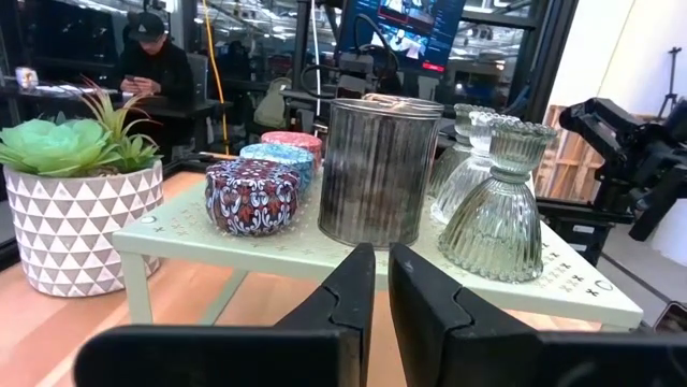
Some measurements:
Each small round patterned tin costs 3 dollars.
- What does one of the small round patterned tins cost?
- Each tin costs 3 dollars.
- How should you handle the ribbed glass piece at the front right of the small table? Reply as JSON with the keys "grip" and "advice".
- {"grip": "gentle", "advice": "Close slowly around the narrow waist, lift it straight up and avoid knocking the other glass pieces, as it could break."}
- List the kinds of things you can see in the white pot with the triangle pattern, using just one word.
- Succulents
- Checking: how far is the person located at (156, 65) from my camera right now? Measure in centimeters.
- 244.3 centimetres
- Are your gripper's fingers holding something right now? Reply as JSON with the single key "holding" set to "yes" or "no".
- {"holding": "no"}
- Between pixel (580, 128) and the silver holder located at (378, 171), which is nearer the lens?
- the silver holder located at (378, 171)
